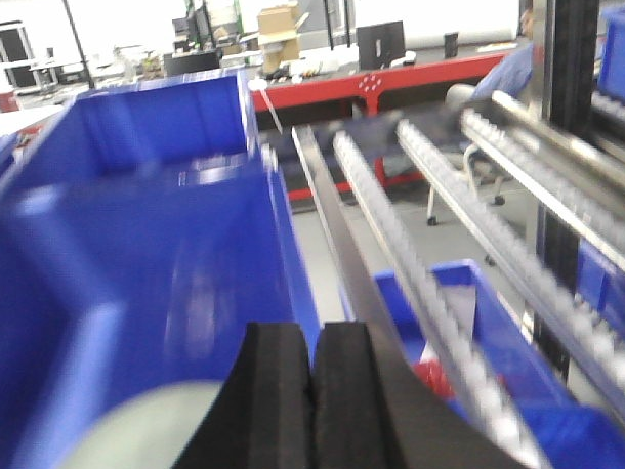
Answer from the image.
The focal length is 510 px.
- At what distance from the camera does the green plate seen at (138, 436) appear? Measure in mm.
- 474 mm
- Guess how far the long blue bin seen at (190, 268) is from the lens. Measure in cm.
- 67.7 cm
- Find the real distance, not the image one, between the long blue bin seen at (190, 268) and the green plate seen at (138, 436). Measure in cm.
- 24.7 cm
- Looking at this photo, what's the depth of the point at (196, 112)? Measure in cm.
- 99.8 cm
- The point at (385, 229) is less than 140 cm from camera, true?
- Yes
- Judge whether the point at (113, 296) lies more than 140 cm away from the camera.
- No
